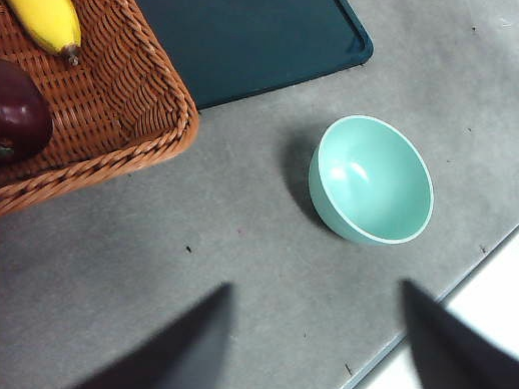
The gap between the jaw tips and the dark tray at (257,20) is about 15.9 in.
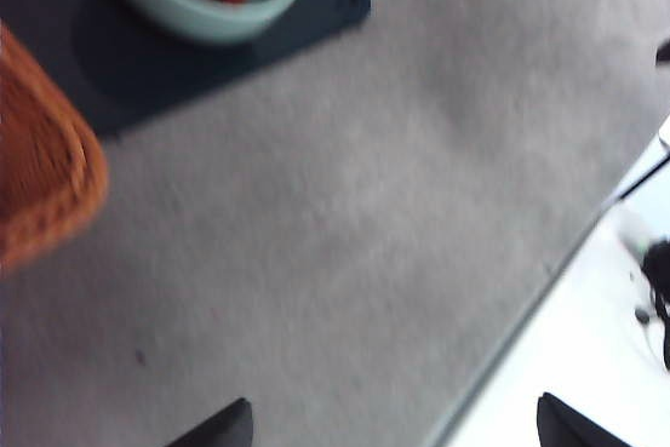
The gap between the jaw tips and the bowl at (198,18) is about 11.3 in.
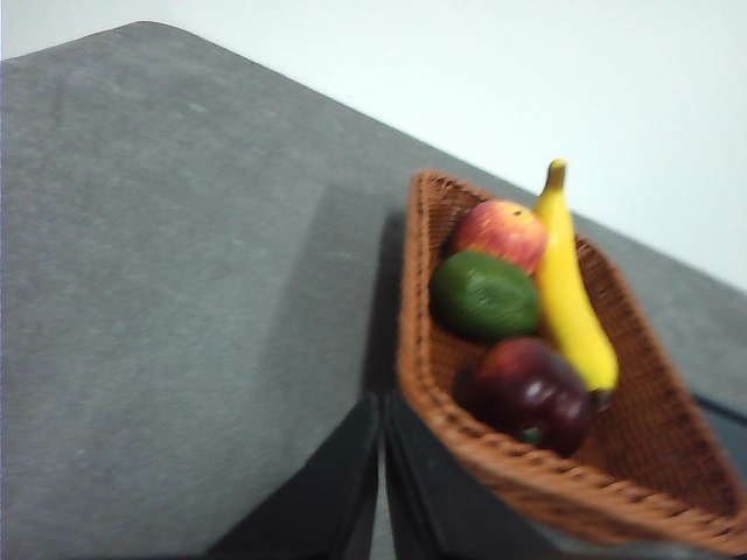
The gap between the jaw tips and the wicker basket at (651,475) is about 9.9 in.
